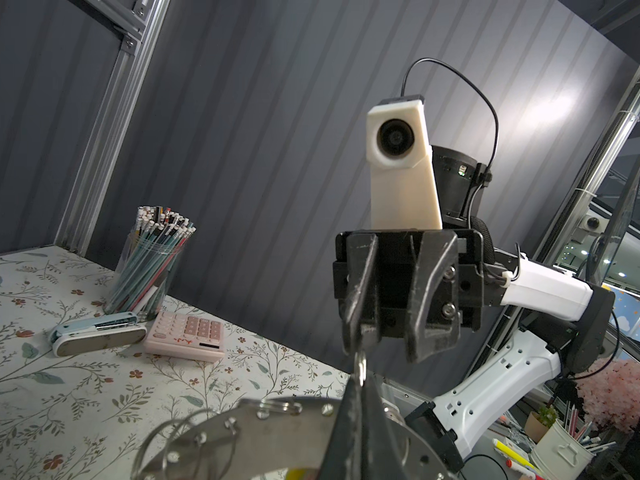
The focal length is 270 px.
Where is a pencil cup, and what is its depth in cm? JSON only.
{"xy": [147, 265], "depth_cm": 46.7}
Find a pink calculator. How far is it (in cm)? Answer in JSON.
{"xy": [182, 335], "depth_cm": 47.9}
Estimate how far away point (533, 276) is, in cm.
32.7
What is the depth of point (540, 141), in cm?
64.6
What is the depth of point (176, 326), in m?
0.494
